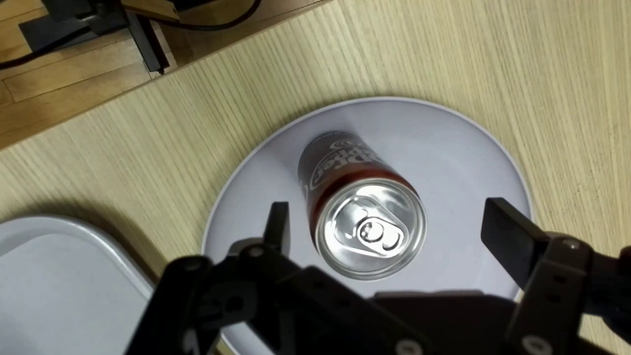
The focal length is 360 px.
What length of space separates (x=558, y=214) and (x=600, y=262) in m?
0.230

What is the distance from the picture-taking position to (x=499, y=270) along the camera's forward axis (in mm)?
313

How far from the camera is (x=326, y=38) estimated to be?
244 mm

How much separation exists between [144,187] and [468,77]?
0.249m

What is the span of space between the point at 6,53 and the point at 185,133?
920 mm

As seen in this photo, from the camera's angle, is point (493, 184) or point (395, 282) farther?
point (395, 282)

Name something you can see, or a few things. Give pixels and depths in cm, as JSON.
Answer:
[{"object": "round pale grey plate", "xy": [458, 163], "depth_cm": 27.7}, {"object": "dark red Dr Pepper can", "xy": [340, 163], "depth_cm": 18.8}]

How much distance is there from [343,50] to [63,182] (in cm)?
21.5

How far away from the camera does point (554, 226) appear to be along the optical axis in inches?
12.34

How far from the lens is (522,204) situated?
0.289 m

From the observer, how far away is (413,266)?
0.304m

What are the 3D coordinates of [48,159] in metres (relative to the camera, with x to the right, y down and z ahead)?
(-0.185, -0.009, 0.246)

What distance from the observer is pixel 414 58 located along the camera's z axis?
0.255 m

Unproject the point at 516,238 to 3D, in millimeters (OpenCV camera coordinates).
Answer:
(72, 24, 132)

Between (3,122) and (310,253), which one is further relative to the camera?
(3,122)

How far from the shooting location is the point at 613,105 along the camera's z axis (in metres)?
0.284

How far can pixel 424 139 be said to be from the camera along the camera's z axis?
268mm
